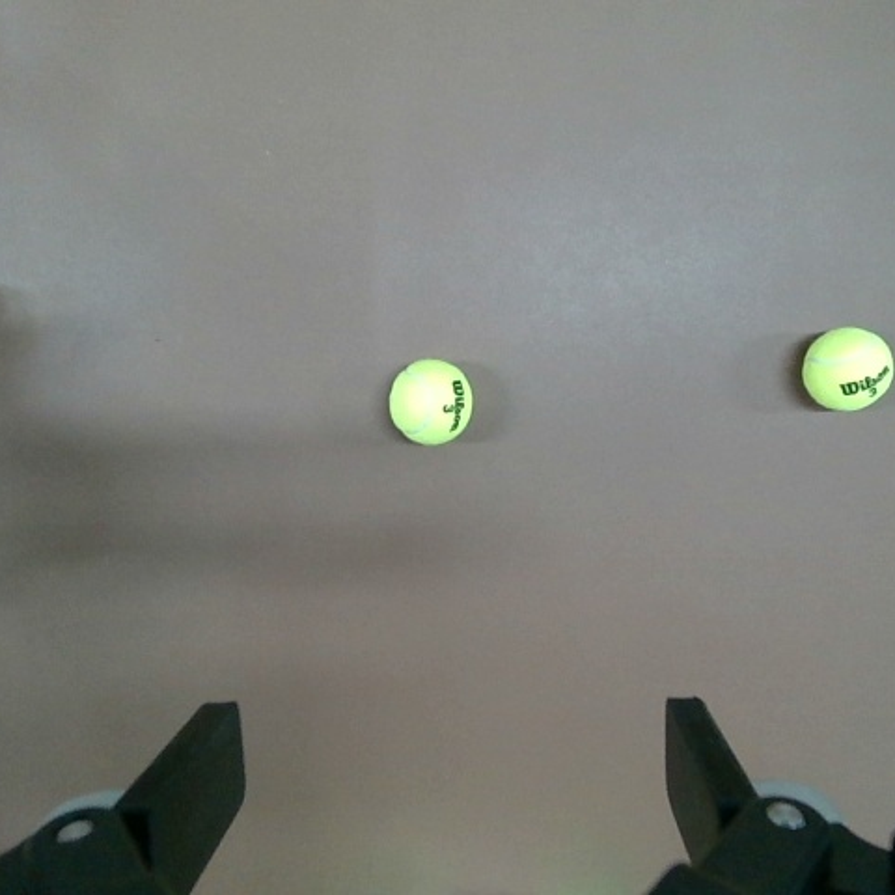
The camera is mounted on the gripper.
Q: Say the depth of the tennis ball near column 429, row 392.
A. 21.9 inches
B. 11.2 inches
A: A. 21.9 inches
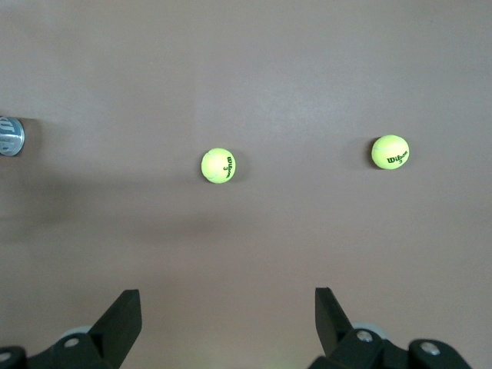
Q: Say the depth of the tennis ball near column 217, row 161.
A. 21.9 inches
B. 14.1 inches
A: A. 21.9 inches
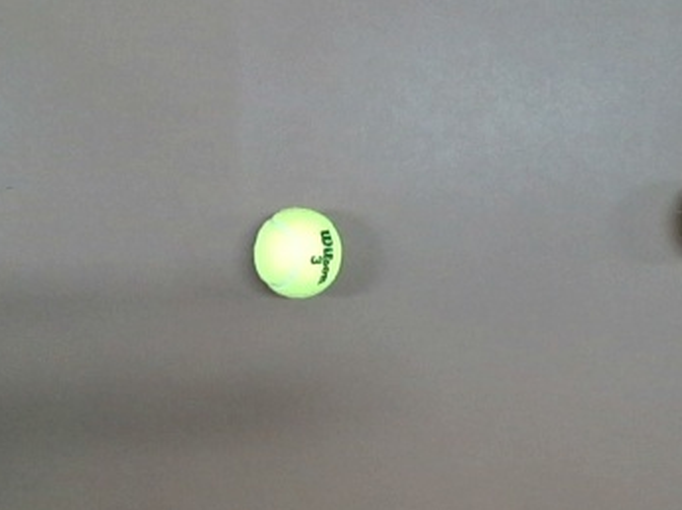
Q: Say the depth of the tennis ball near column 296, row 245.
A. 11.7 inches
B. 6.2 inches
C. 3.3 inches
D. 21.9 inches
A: D. 21.9 inches
